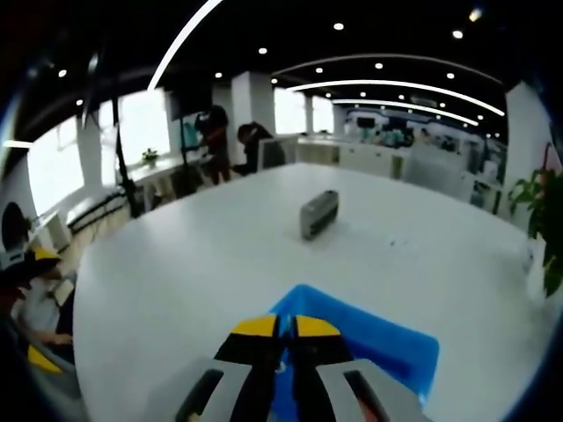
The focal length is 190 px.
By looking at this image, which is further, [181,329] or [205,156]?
[205,156]

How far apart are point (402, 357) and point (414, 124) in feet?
18.731

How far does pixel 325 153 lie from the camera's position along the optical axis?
11.368ft

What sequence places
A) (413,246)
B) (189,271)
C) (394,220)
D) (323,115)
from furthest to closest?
(323,115)
(394,220)
(413,246)
(189,271)

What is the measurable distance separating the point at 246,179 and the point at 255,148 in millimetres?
978

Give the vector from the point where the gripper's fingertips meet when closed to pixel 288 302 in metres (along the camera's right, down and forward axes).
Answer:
(0.000, 0.019, 0.053)

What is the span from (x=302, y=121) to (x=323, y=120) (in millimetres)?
732

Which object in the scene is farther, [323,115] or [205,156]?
[323,115]

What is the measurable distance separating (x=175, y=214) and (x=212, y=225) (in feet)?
0.585

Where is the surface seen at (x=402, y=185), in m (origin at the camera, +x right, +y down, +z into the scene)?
(0.506, -0.162, 0.671)

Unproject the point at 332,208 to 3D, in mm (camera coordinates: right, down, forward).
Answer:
(102, -32, 386)

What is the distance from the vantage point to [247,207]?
0.516m

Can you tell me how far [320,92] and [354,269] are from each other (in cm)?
627.7

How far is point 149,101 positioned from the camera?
244.5cm

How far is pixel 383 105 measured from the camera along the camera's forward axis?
4.182 m

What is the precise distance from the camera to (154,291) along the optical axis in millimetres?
239

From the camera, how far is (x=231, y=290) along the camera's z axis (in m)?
0.254

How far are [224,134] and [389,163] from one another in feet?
7.162

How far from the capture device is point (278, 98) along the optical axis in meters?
4.262

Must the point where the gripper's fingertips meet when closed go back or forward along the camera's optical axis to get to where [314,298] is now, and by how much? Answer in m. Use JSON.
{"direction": "forward", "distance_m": 0.055}

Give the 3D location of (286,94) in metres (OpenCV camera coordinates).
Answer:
(0.062, -3.678, 4.374)

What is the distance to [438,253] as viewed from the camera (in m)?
0.282

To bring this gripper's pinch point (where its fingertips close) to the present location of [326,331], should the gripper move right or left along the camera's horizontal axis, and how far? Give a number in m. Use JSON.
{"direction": "right", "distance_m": 0.018}

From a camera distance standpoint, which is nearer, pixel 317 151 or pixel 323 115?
pixel 317 151

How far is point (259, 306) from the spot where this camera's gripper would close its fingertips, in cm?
12.0

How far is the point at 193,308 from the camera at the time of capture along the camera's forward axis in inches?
8.67

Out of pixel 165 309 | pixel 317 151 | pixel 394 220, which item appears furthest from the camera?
pixel 317 151
